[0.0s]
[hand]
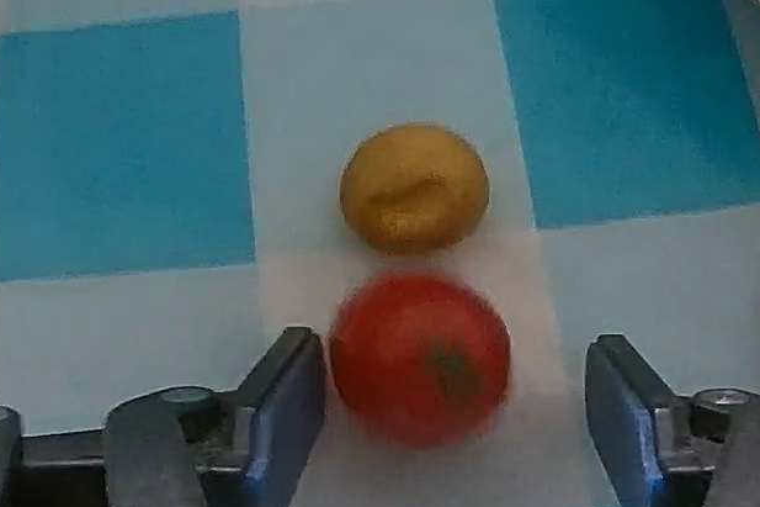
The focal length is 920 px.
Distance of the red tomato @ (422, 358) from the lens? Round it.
5 inches.
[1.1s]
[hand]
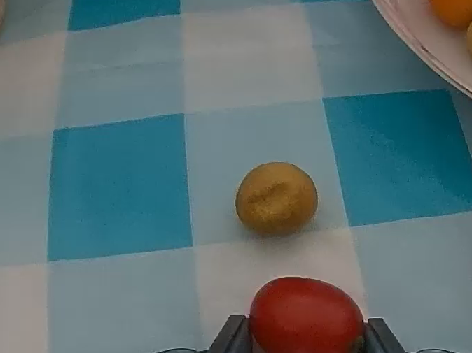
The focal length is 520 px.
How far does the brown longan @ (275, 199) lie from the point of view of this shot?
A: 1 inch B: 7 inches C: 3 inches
B: 7 inches
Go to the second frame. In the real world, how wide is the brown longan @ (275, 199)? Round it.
1 inch.
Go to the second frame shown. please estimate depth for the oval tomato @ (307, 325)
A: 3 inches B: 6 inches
B: 6 inches
